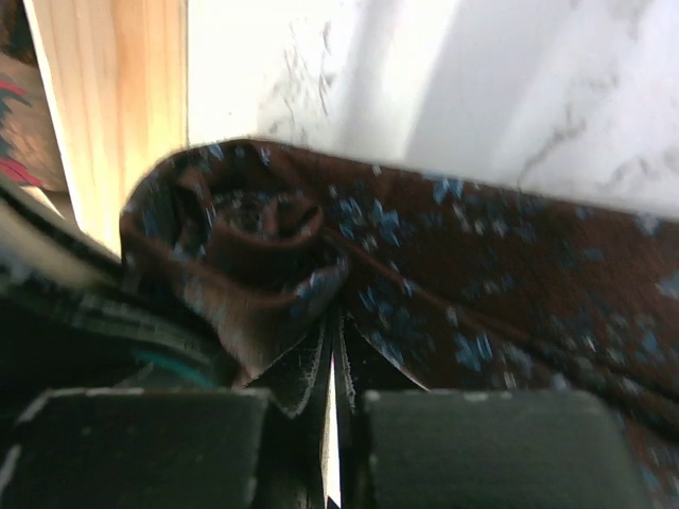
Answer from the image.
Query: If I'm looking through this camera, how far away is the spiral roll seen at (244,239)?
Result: 10.6 centimetres.
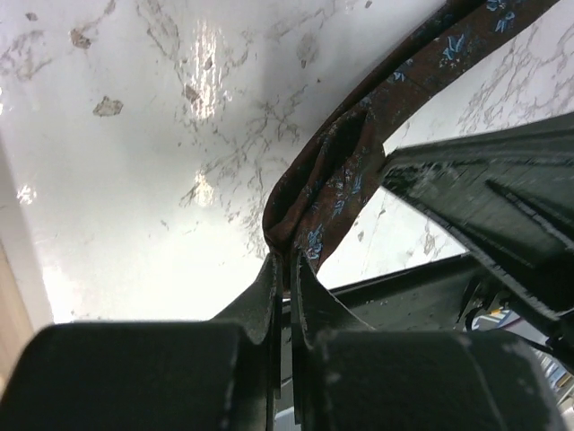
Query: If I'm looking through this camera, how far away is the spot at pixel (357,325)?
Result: 7.8 centimetres.
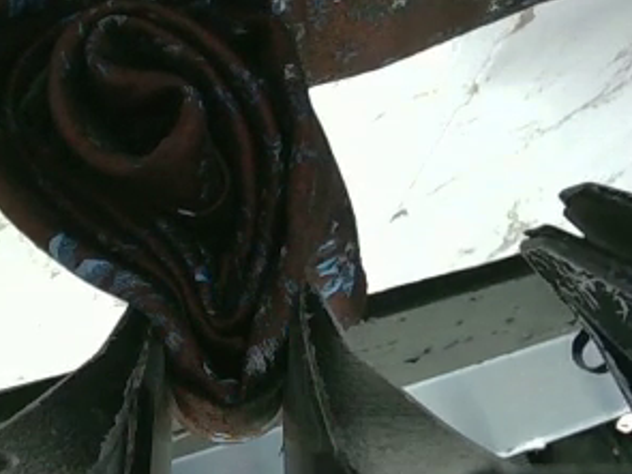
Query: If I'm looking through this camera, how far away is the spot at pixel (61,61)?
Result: 12.6 centimetres.
